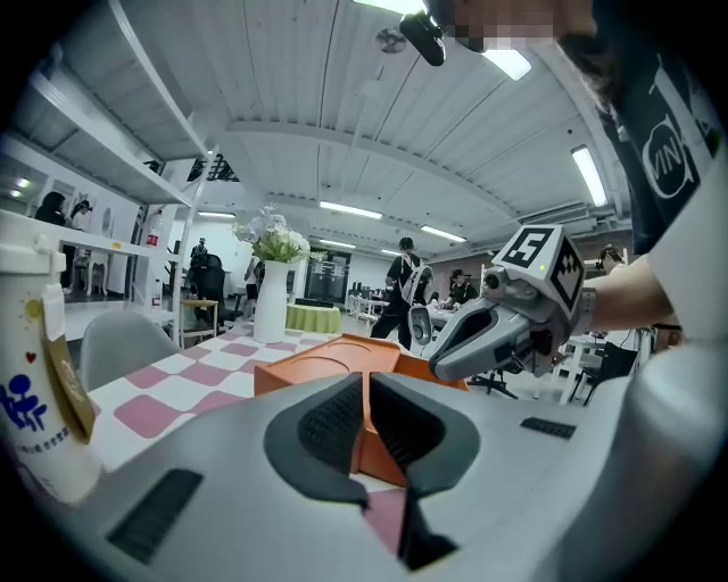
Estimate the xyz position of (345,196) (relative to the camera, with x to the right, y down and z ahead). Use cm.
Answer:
(-40.4, -198.4, 335.0)

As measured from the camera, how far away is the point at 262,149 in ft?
6.55

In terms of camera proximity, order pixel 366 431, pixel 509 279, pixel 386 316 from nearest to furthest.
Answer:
pixel 366 431 → pixel 509 279 → pixel 386 316

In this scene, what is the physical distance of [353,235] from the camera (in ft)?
15.51

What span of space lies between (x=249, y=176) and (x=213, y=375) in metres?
3.66

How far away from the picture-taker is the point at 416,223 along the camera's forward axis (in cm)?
417.8

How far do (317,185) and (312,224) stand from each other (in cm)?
157.3

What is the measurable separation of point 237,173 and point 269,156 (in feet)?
1.99

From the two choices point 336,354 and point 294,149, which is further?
point 294,149

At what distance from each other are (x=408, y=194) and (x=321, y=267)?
109.67 inches

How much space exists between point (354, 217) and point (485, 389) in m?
4.11

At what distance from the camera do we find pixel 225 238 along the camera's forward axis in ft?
12.71

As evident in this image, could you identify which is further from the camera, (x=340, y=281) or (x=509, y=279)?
(x=340, y=281)

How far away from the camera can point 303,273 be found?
4491mm

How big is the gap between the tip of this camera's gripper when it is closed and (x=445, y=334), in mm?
125

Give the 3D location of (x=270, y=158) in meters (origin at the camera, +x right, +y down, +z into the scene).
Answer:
(-1.552, -2.174, 2.220)

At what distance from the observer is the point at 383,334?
78.65 inches

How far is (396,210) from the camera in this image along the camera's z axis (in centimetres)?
373.0

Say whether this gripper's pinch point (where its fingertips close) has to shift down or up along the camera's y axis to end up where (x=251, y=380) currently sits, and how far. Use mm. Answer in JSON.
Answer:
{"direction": "down", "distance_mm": 110}

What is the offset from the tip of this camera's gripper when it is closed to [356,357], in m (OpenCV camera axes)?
(-0.022, 0.064, 0.178)

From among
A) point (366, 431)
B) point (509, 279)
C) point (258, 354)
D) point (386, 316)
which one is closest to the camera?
point (366, 431)

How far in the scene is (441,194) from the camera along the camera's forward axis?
2795 millimetres

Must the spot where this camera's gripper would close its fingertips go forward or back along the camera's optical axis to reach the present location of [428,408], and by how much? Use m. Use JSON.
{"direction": "back", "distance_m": 0.049}

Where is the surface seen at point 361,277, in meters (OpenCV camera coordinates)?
(-0.090, -0.333, 4.684)

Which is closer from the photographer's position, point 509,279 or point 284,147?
point 509,279

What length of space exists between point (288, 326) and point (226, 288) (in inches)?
150.51

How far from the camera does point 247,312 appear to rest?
348.1 centimetres
